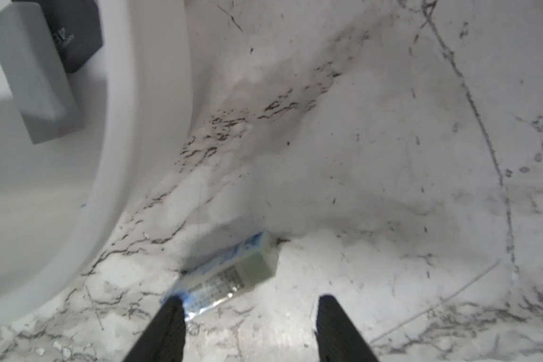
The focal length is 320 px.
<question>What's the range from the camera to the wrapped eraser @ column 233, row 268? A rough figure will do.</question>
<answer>roughly 4 inches</answer>
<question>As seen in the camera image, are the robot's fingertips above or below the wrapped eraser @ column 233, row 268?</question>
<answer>below</answer>
